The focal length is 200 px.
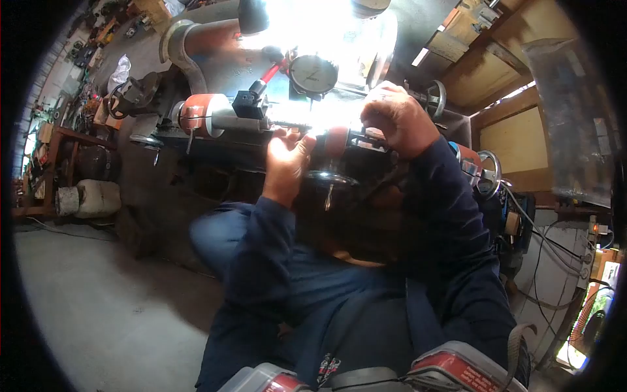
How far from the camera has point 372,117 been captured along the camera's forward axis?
0.26m

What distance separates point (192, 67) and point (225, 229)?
0.41m

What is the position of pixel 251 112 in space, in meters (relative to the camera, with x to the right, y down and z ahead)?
(-0.100, -0.130, 0.263)

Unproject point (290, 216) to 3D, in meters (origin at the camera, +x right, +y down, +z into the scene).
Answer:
(-0.052, 0.029, 0.360)

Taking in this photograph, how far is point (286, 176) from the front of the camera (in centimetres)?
30.5

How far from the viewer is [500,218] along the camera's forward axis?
1.673ft

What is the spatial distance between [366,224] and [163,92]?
850mm

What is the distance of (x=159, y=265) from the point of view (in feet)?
2.84

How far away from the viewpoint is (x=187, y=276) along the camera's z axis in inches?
33.79

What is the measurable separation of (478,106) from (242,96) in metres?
1.42

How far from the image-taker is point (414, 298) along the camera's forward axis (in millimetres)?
260

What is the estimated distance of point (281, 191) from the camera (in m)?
0.32

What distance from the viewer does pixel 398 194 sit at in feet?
2.40

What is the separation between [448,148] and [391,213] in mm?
487

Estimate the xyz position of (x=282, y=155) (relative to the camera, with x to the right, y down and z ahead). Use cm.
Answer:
(-5.8, -7.0, 30.5)

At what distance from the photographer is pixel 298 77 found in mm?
205

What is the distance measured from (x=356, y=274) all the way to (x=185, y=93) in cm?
68.9
